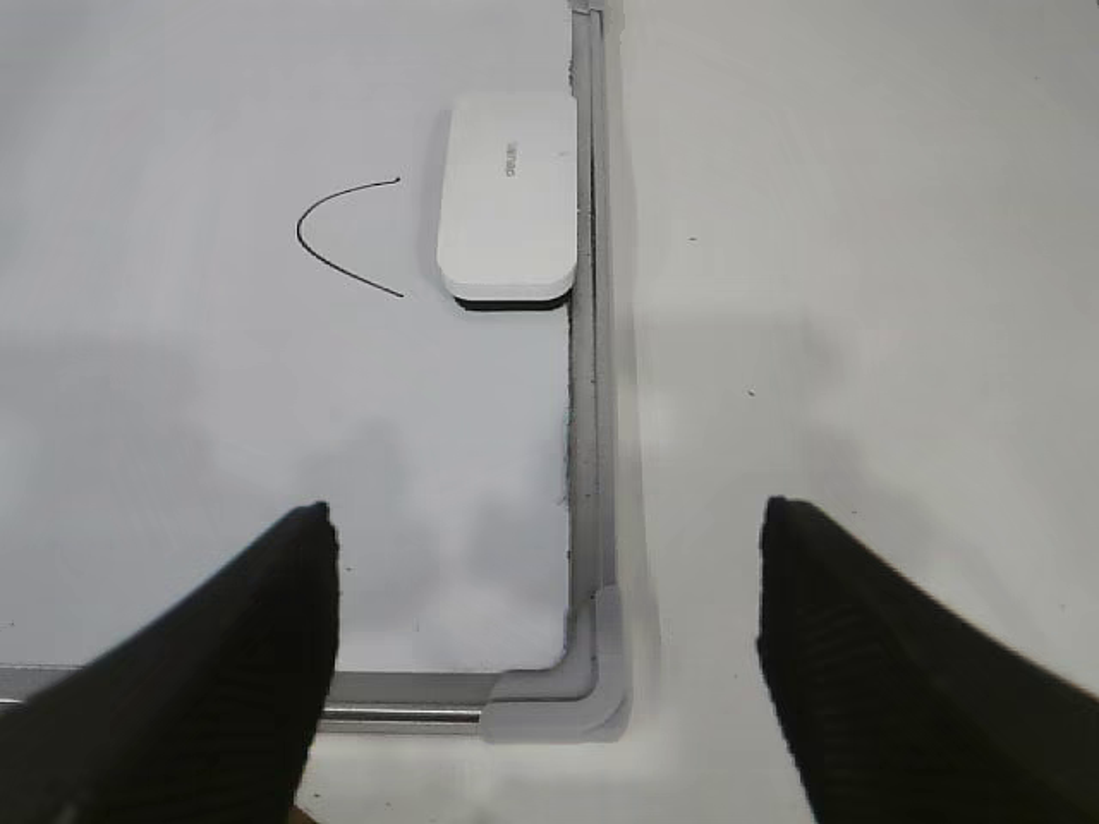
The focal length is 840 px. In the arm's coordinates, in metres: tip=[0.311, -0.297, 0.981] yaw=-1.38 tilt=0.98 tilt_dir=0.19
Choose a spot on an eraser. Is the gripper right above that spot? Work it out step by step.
Eraser: pixel (505, 201)
Spot straight below the gripper: (533, 757)
Offset right in the image: about -0.012 m
Offset up in the image: about 0.229 m
Image right, in the arm's axes = (cos(yaw), sin(yaw)) = (cos(-1.38), sin(-1.38)) = (0.190, -0.982)
Image up, in the arm's axes = (-sin(yaw), cos(yaw)) = (0.982, 0.190)
Move = offset right * image right + offset up * image up = -0.012 * (0.190, -0.982) + 0.229 * (0.982, 0.190) = (0.223, 0.055) m
Goal = tip + move = (0.311, -0.297) + (0.223, 0.055) = (0.534, -0.242) m
Length of the move = sqrt(0.223^2 + 0.055^2) = 0.230 m
Lined up (within 0.02 m)? 0.230 >= 0.02, so no
